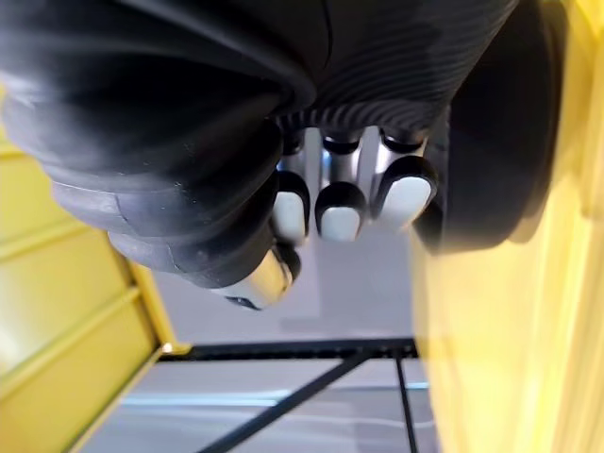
| camera-to-point at <328, 129> distance | 9.5 cm |
| the dark housing at pixel <500, 141> distance from lens | 13.5 cm |
| camera-to-point at <333, 149> distance | 11.5 cm |
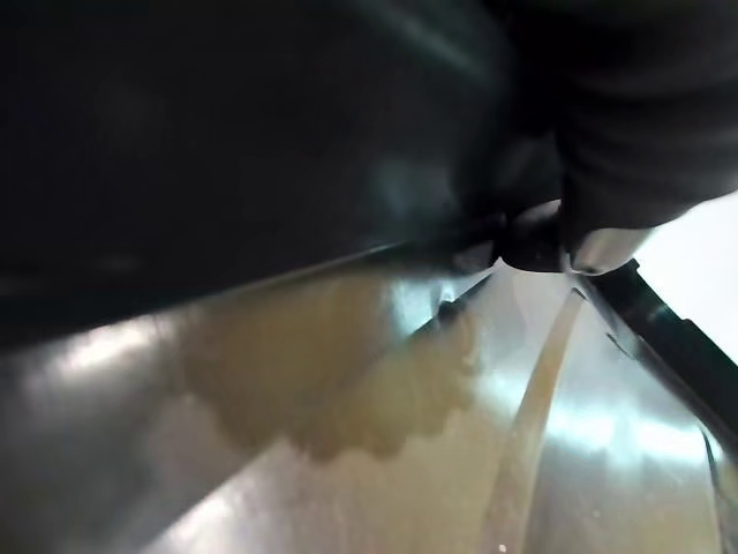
| camera-to-housing at pixel <231, 128> distance | 6.7 cm |
| the point at <557, 458> distance from lens | 11.1 cm |
| camera-to-glossy board at pixel <381, 462> distance | 10.8 cm |
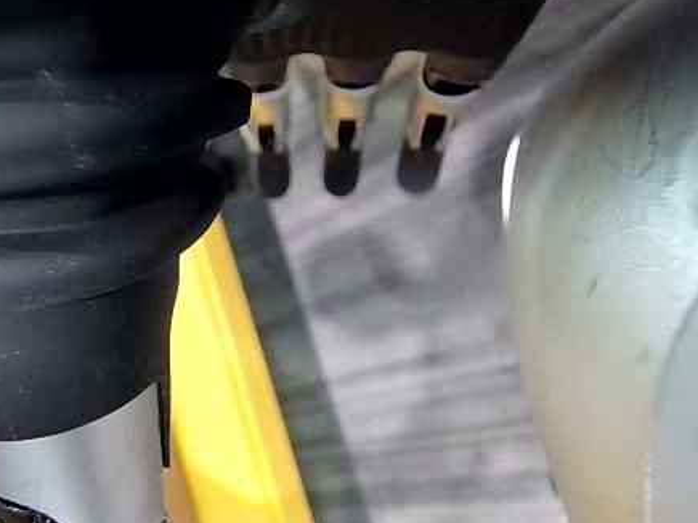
| camera-to-point at <355, 482> distance | 76.6 cm |
| the floor at pixel <400, 320> distance from lens | 67.9 cm |
| camera-to-point at <636, 225> distance | 12.3 cm |
